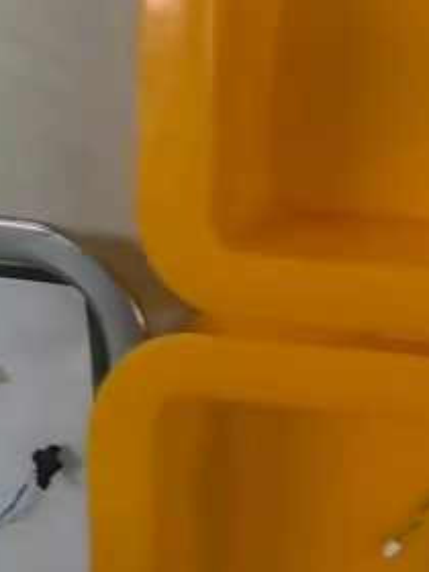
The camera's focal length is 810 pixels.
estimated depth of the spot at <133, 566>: 196 mm
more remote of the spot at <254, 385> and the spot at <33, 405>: The spot at <33, 405>
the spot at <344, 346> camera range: 178 mm
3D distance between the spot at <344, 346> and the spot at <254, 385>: 22 mm
